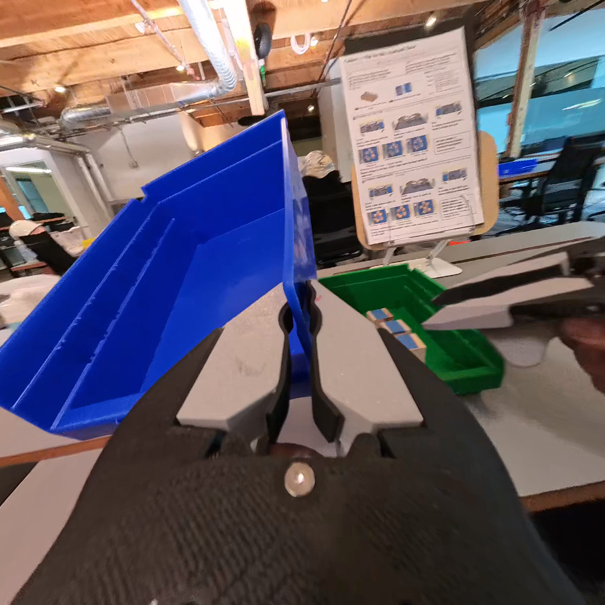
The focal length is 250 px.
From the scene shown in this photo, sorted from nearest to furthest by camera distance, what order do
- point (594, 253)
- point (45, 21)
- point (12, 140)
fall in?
1. point (594, 253)
2. point (45, 21)
3. point (12, 140)

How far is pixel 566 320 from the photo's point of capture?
0.164m

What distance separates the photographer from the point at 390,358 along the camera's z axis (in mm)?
83

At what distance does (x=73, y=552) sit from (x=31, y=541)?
40.6 cm

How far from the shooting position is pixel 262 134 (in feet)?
0.921

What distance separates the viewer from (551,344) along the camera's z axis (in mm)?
406

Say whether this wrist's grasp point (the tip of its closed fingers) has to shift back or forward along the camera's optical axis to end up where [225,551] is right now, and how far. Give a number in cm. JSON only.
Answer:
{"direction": "back", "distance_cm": 11.2}

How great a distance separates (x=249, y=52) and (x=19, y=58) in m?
3.605

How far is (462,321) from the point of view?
0.635 feet

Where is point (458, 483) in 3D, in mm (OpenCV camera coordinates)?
(32, 38, 53)

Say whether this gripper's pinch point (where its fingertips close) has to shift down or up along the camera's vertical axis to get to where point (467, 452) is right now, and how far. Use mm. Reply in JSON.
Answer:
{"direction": "down", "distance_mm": 49}

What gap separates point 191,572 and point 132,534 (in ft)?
0.040

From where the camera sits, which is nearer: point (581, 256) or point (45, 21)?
point (581, 256)

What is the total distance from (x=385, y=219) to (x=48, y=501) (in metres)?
0.755

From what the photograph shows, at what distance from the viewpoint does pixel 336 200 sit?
206.3 centimetres

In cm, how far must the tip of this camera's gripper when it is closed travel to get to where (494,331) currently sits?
15.2

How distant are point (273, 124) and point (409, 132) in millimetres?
476

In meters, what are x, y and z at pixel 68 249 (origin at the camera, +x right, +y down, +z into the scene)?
(-2.379, -0.541, 2.584)

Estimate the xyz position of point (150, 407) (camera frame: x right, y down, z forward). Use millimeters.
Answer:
(-40, 28, 67)

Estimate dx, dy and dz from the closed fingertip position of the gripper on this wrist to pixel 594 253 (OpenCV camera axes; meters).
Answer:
(0.198, -0.018, 0.019)

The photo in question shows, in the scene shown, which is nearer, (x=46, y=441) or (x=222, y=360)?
(x=222, y=360)

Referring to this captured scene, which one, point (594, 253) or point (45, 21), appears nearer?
point (594, 253)

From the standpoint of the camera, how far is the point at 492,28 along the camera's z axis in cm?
473.2

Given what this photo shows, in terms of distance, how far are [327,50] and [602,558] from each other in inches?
277.22

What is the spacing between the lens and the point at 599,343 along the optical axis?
160 mm

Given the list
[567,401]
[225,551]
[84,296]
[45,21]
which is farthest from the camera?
[45,21]

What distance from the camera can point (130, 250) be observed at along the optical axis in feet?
0.898
